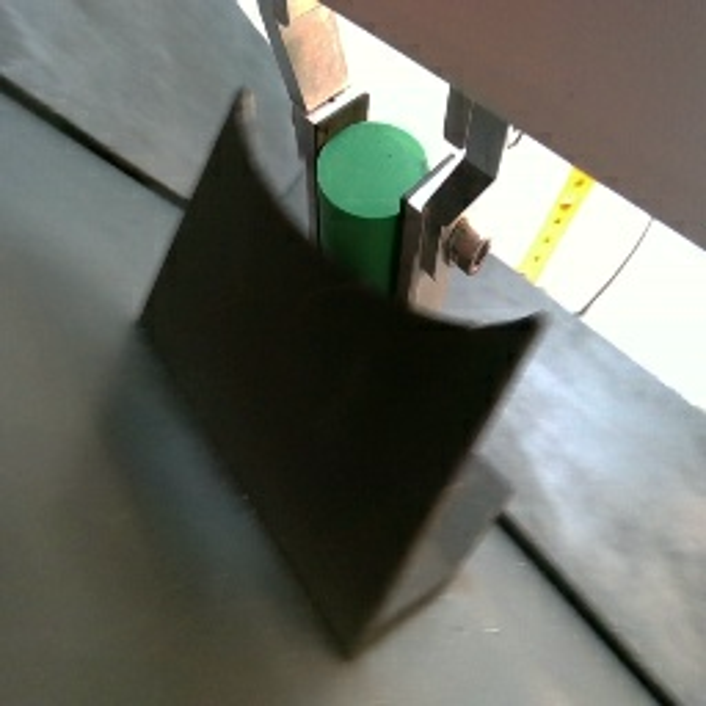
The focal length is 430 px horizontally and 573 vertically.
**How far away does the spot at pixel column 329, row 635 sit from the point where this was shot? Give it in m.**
0.105 meters

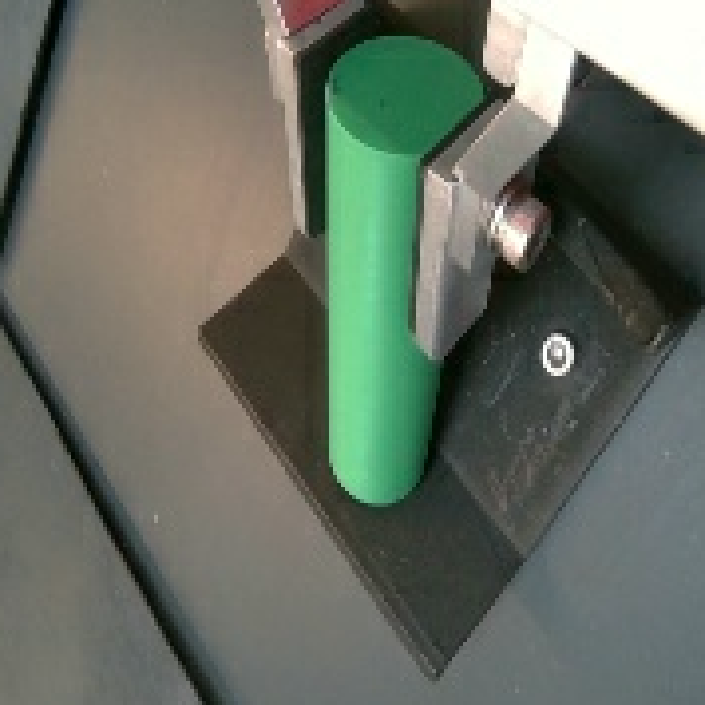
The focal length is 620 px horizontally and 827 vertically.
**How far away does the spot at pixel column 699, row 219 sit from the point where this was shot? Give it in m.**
0.166 meters

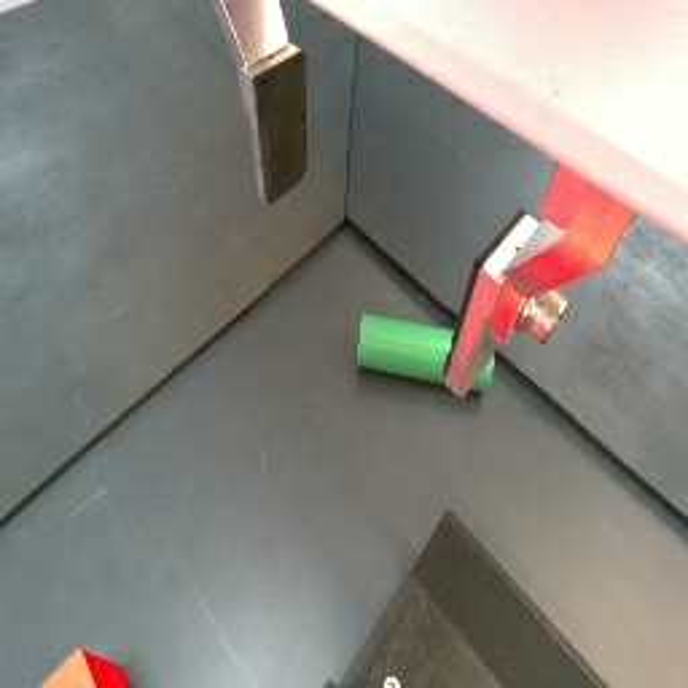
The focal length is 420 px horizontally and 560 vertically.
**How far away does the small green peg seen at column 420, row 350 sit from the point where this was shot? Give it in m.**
0.311 meters

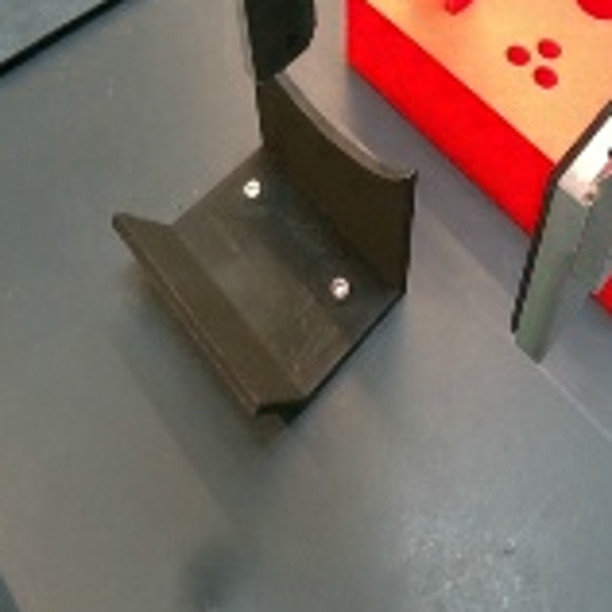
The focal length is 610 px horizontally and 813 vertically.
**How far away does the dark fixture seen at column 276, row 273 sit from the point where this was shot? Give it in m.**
0.342 meters

